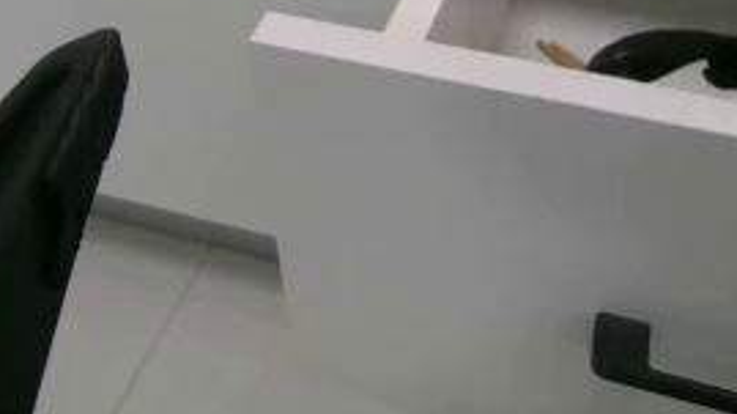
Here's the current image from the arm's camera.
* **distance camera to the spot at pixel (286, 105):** 32.6 centimeters
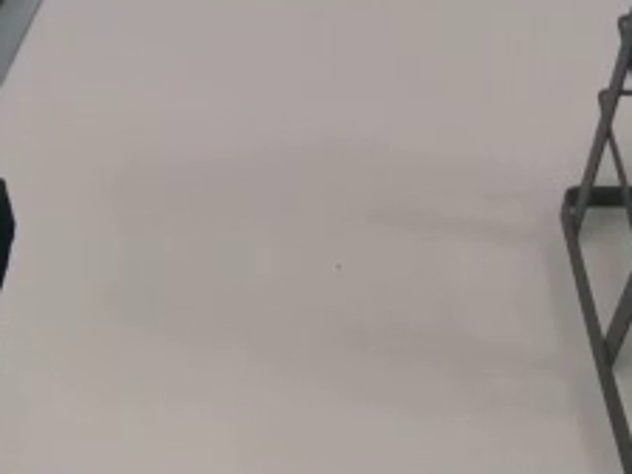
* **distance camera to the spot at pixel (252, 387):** 35.0 centimeters
